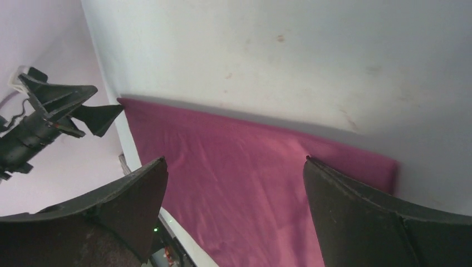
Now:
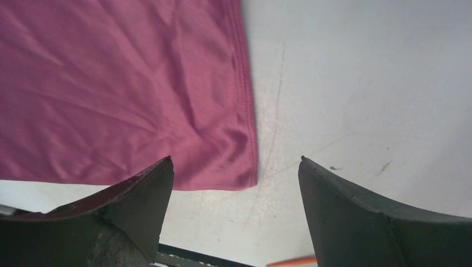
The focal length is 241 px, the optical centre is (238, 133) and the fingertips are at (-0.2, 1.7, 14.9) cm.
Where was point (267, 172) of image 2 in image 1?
out of view
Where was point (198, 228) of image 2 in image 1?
out of view
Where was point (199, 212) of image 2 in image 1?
out of view
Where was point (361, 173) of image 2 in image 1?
out of view
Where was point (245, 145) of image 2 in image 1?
out of view
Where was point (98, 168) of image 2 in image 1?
[223, 256]
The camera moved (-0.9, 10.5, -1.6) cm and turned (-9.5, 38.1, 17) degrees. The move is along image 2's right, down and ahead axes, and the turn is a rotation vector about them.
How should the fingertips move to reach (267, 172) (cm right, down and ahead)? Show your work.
Match in image 1: out of view, so can't triangulate
Estimated depth ≈ 26.4 cm
Right of the camera = (x - centre x) × depth / focal length = (267 - 238) × 26.4 / 241 = 3.2 cm
Down from the camera = (y - centre y) × depth / focal length = (172 - 133) × 26.4 / 241 = 4.3 cm
From the fingertips = (right, down, depth) - fingertips = (3.2, 4.3, 26.4) - (-0.2, 1.7, 14.9) = (3.4, 2.6, 11.5) cm
Between the fingers? no
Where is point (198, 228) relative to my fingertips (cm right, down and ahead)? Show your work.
Match in image 1: out of view, so can't triangulate
Estimated depth ≈ 35.6 cm
Right of the camera ≈ -5.8 cm
Down from the camera ≈ 14.2 cm
From the fingertips = (right, down, depth) - fingertips = (-5.8, 14.2, 35.6) - (-0.2, 1.7, 14.9) = (-5.6, 12.5, 20.7) cm
Between the fingers? no
